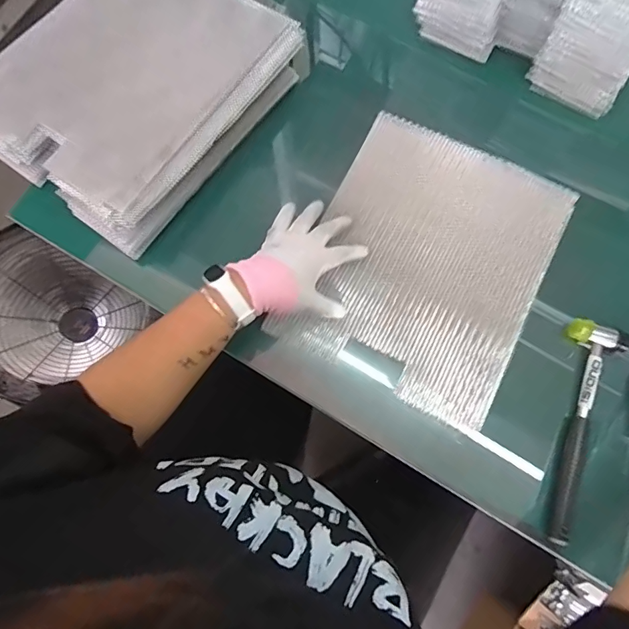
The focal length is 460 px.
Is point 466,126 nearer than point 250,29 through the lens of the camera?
No

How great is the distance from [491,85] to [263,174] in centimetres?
47.3

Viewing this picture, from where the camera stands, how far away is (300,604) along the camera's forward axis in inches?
11.76

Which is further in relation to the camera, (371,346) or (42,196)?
(42,196)

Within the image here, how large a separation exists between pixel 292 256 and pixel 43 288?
2.393 feet

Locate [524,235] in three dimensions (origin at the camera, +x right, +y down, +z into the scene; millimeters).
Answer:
(258, -97, 562)

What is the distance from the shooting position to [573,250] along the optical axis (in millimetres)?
685

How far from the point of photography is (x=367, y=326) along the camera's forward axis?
1.792 ft

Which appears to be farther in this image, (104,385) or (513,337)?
(513,337)

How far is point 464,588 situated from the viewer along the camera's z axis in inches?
38.39

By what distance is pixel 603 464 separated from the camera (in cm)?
51.6

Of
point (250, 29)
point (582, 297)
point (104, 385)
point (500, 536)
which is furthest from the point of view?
point (500, 536)

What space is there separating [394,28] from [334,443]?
2.993ft

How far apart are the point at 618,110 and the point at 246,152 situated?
0.52 m

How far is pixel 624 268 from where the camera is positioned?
0.64 m

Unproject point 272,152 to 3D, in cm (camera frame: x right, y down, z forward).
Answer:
(-8.6, -33.4, 94.4)

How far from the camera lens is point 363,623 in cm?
29.1

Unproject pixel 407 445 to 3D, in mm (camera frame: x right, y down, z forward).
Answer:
(110, 156, 544)

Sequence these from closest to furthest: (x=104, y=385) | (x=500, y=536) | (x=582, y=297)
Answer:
1. (x=104, y=385)
2. (x=582, y=297)
3. (x=500, y=536)

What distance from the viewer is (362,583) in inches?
12.17

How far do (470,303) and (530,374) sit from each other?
0.22m

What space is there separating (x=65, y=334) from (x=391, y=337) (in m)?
0.79

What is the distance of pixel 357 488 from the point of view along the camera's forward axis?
2.408ft
